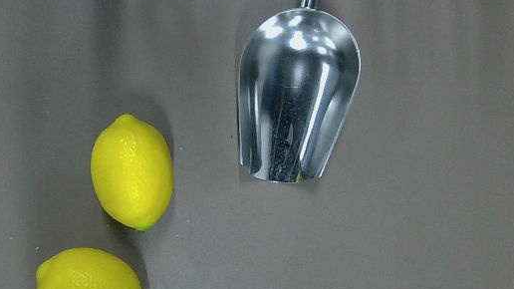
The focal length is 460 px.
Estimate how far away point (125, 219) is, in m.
0.356
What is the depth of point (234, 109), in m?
0.409
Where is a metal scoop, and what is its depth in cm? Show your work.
Position in the image: (300, 58)
Endpoints: (251, 35), (352, 35)
Size in the image = 352 - 251 = 101 px
Actual size ≈ 7.9 cm
Distance = focal length × actual size / size in the image = 460 × 7.9 / 101 = 36.0 cm
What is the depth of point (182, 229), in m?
0.408
